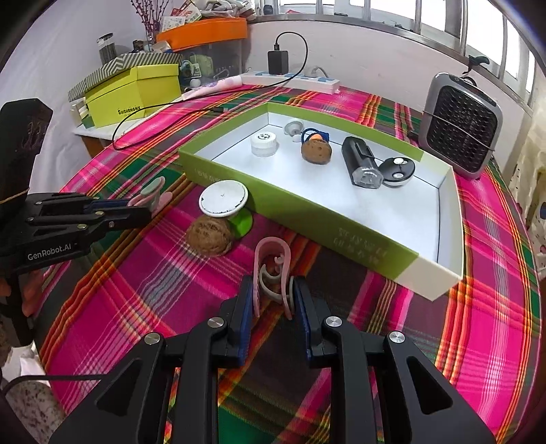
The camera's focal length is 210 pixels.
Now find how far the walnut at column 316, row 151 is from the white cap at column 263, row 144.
5.4 cm
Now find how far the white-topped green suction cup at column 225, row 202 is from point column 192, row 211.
5.4 cm
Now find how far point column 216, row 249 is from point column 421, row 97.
63.0 cm
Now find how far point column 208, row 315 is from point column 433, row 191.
24.6 cm
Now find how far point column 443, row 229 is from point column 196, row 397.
20.3 cm
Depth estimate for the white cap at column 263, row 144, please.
20.2 cm
